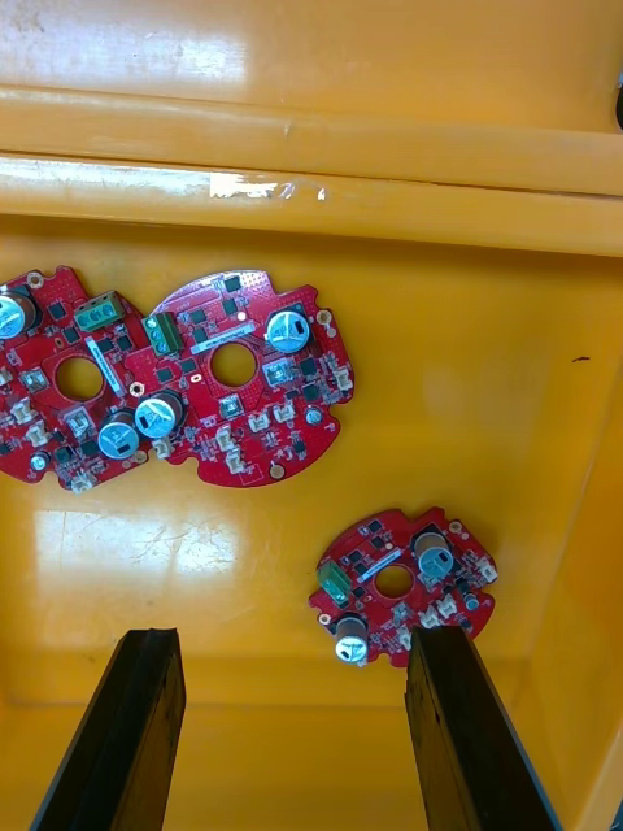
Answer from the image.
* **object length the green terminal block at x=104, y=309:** 18 millimeters
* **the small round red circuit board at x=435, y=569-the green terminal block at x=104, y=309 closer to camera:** the green terminal block
